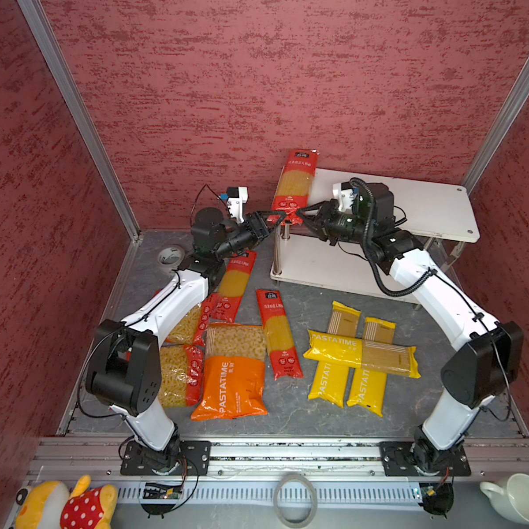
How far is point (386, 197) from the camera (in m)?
0.597
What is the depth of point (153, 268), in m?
1.109
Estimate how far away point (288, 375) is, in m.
0.866
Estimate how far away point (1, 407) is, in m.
0.664
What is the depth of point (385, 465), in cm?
74.5
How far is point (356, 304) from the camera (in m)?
1.033
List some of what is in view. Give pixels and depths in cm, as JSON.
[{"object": "grey ring", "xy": [295, 475], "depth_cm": 74.5}, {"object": "white ceramic cup", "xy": [520, 502], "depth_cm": 69.9}, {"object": "aluminium base rail", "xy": [240, 471], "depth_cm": 74.1}, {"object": "yellow spaghetti bag", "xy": [367, 388], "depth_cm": 84.7}]
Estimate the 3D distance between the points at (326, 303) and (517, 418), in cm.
59.5
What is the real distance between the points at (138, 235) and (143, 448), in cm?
81.8
